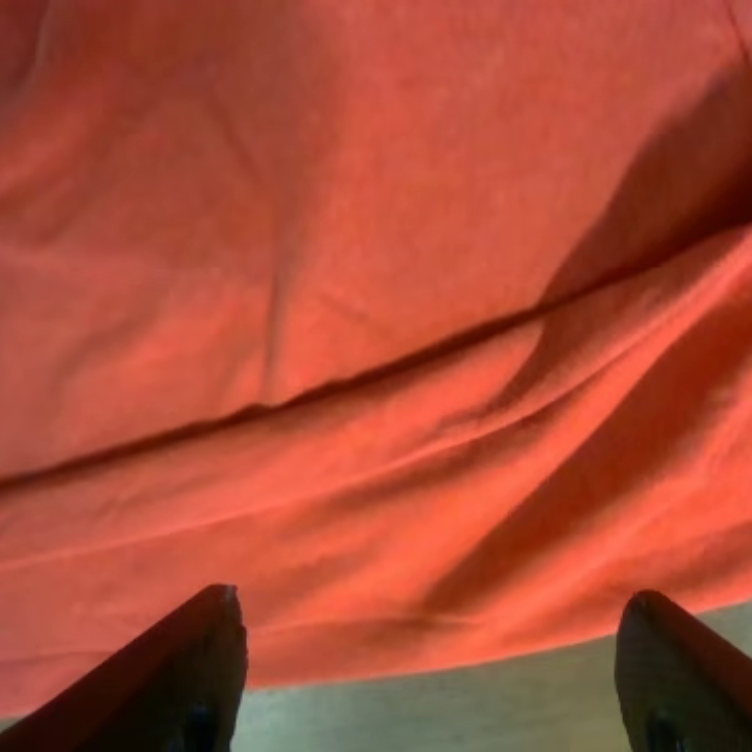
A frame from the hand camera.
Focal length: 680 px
Is the gripper going to be short of the cloth near (439, 316) even after moving 300 millimetres in the direction it points? (yes/no) Answer: no
How big is the sideways gap from the hand to the cloth near (439, 316), and which way? Tell me briefly. Answer: 2 millimetres to the right, more or less.
